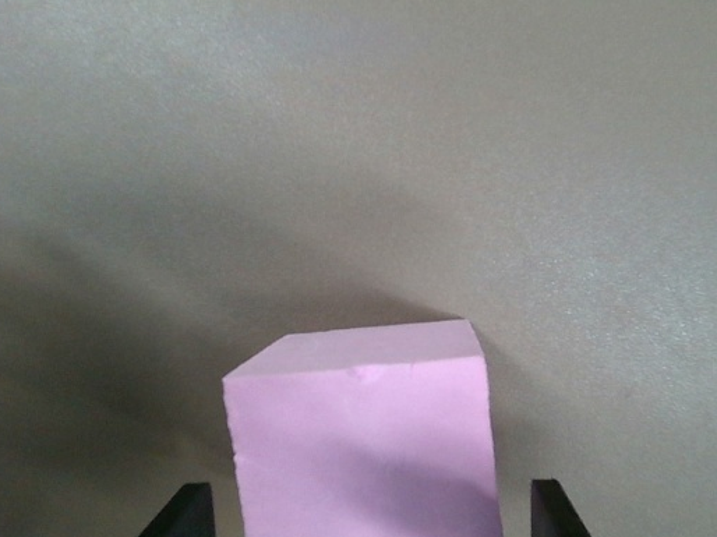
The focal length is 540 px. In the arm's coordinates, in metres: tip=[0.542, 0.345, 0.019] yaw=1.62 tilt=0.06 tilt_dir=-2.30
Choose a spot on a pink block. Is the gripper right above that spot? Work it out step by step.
Pink block: at (364, 472)
Spot straight below the gripper: (373, 488)
Error right in the picture ≈ 0.002 m
Error up in the picture ≈ 0.020 m
Picture right, in the arm's axes = (cos(yaw), sin(yaw)) = (cos(1.62), sin(1.62)) = (-0.049, 0.999)
Picture up, in the arm's axes = (-sin(yaw), cos(yaw)) = (-0.999, -0.049)
Move = error right × picture right + error up × picture up = 0.002 × (-0.049, 0.999) + 0.020 × (-0.999, -0.049) = (-0.020, 0.001) m
Target = tip + move = (0.542, 0.345) + (-0.020, 0.001) = (0.522, 0.346) m
Length of the move = √((-0.020)² + 0.001²) = 0.02002 m
Lined up (within 0.02 m)? 0.02002 ≥ 0.02, so no
